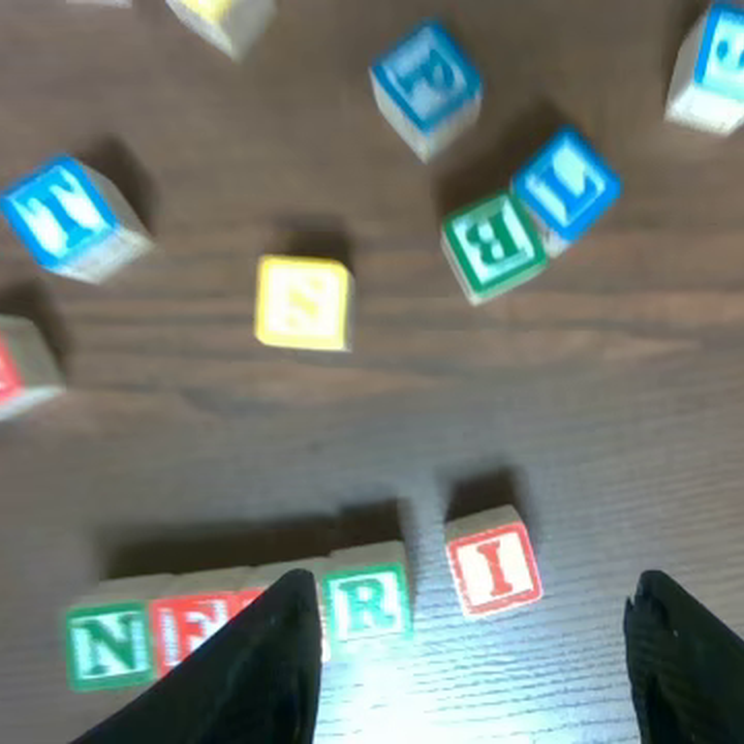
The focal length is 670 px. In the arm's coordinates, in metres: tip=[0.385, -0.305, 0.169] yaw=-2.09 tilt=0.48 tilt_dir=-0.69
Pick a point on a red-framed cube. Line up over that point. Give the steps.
Red-framed cube: pixel (488, 544)
Spot straight below the gripper: (424, 461)
Offset right in the image ≈ 0.022 m
Offset up in the image ≈ -0.027 m
Image right, in the arm's axes = (cos(yaw), sin(yaw)) = (cos(-2.09), sin(-2.09)) = (-0.496, -0.868)
Image up, in the arm's axes = (-sin(yaw), cos(yaw)) = (0.868, -0.496)
Move = offset right × image right + offset up × image up = 0.022 × (-0.496, -0.868) + (-0.027) × (0.868, -0.496) = (-0.034, -0.006) m
New position = tip + move = (0.385, -0.305) + (-0.034, -0.006) = (0.351, -0.311) m
Distance to move = √((-0.034)² + (-0.006)²) = 0.035 m
Lined up already (within 0.02 m)? 0.035 ≥ 0.02, so no
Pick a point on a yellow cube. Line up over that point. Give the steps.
Yellow cube: pixel (304, 292)
Spot straight below the gripper: (424, 461)
Offset right in the image ≈ -0.044 m
Offset up in the image ≈ 0.063 m
Image right, in the arm's axes = (cos(yaw), sin(yaw)) = (cos(-2.09), sin(-2.09)) = (-0.496, -0.868)
Image up, in the arm's axes = (-sin(yaw), cos(yaw)) = (0.868, -0.496)
Move = offset right × image right + offset up × image up = -0.044 × (-0.496, -0.868) + 0.063 × (0.868, -0.496) = (0.077, 0.007) m
New position = tip + move = (0.385, -0.305) + (0.077, 0.007) = (0.462, -0.298) m
Distance to move = √(0.077² + 0.007²) = 0.077 m
Lined up already (within 0.02 m)? 0.077 ≥ 0.02, so no
